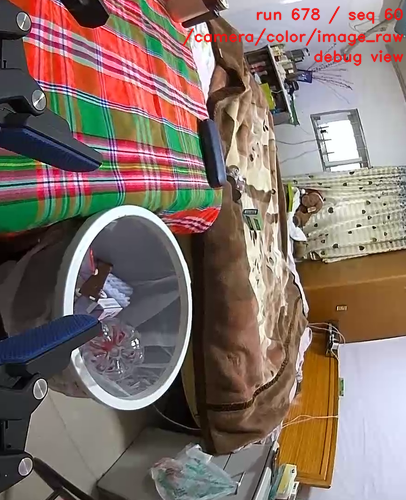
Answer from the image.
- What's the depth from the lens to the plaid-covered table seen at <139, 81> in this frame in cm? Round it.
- 36 cm
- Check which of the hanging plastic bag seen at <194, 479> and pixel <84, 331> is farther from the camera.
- the hanging plastic bag seen at <194, 479>
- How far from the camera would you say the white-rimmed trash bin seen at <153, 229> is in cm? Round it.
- 37 cm
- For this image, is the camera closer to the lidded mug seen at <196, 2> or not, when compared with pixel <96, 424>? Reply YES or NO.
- YES
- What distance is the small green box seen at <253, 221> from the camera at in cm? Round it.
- 105 cm
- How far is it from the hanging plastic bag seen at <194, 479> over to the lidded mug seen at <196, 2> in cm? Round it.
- 133 cm
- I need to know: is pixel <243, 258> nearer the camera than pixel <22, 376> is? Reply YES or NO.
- NO
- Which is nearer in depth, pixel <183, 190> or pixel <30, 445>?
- pixel <183, 190>
